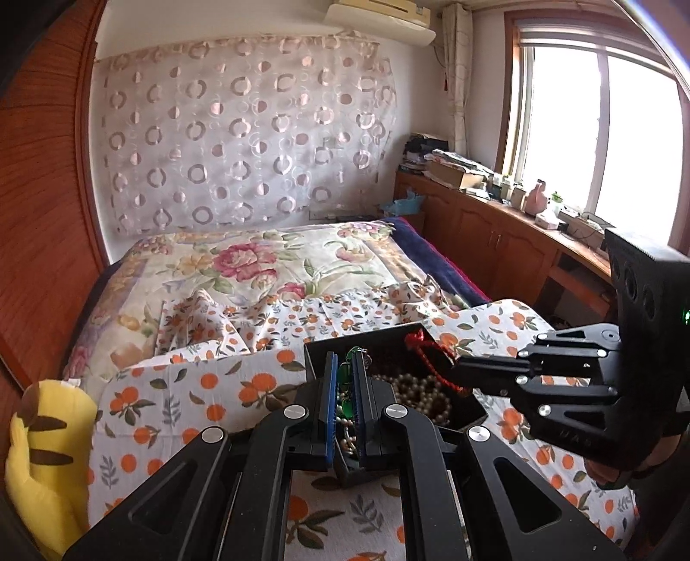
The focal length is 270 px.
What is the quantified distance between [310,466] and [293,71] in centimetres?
210.5

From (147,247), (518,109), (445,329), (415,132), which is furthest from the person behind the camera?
(415,132)

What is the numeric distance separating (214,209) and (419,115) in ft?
6.098

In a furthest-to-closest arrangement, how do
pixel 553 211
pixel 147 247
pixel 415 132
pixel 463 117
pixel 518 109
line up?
pixel 415 132 → pixel 463 117 → pixel 518 109 → pixel 553 211 → pixel 147 247

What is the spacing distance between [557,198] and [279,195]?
194.3 centimetres

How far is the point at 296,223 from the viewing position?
6.811ft

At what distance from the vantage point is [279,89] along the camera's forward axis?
1415mm

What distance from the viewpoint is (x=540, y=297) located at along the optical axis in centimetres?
112.1

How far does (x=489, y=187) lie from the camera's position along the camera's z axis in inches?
61.79

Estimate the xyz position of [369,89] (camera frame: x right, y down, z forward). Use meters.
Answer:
(0.194, -1.574, 1.604)

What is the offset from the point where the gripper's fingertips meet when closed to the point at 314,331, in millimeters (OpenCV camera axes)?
(-83, 70, 591)

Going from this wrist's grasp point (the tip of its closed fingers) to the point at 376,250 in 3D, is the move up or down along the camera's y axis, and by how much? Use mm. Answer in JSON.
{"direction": "up", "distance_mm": 226}

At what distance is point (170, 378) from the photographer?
9.66 inches

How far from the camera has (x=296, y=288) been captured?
881 mm

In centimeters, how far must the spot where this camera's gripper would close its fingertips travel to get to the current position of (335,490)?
13.8

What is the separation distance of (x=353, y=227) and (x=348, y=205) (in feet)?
2.686

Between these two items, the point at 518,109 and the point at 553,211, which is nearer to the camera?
the point at 553,211

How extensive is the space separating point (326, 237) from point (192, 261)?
2.048 feet

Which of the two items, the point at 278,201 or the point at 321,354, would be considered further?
the point at 278,201

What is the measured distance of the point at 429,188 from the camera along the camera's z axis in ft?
5.872

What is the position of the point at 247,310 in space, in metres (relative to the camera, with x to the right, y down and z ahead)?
(-0.288, 0.051, 0.750)

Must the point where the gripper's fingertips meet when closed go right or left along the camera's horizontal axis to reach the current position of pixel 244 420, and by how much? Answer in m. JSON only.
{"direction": "left", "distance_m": 0.097}

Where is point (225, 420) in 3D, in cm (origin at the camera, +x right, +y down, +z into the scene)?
(-11.6, 12.4, 22.0)

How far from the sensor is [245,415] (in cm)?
22.8

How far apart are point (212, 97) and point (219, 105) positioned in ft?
0.287

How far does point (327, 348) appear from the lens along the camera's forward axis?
0.810 ft

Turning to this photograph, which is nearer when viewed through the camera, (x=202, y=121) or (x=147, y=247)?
(x=147, y=247)
